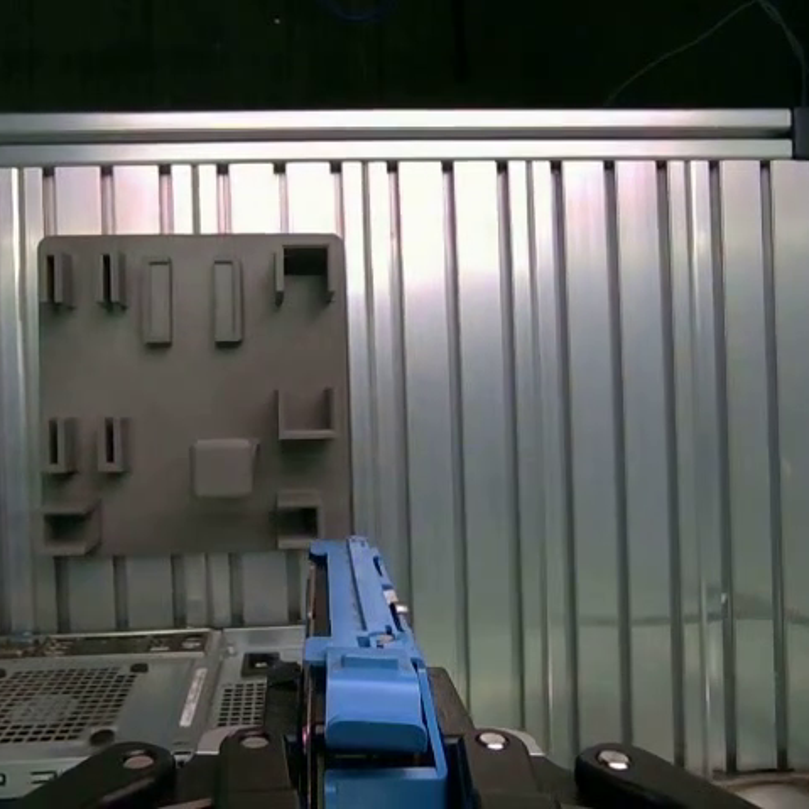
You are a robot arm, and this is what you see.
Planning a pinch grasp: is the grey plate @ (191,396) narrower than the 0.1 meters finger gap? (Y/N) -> N
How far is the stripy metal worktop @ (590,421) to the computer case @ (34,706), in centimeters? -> ~39.7 centimeters
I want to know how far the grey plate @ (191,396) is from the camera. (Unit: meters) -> ~0.452 meters
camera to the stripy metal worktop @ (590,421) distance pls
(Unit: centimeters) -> ~48.1 centimeters
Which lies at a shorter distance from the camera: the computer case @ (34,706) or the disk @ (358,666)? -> the disk
